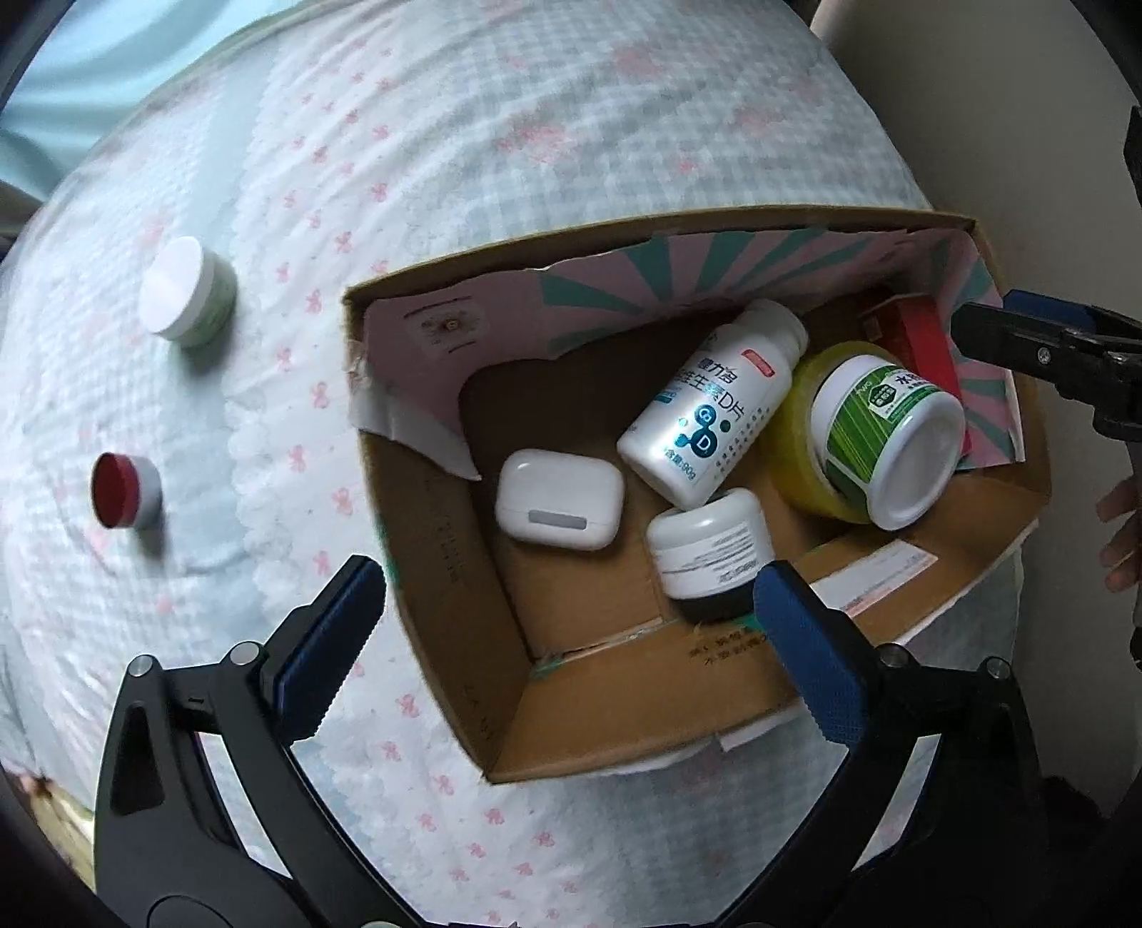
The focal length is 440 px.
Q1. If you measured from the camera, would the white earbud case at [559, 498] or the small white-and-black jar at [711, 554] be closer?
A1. Pretty sure it's the small white-and-black jar.

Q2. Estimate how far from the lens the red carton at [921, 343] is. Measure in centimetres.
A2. 19.2 cm.

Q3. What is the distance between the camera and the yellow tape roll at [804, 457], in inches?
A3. That's 7.4 in.

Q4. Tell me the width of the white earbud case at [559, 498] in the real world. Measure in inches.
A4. I'd estimate 2.3 in.

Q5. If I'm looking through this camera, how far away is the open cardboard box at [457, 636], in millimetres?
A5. Maybe 140 mm.

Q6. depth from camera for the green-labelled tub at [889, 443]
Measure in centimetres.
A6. Somewhere near 14.2 cm.

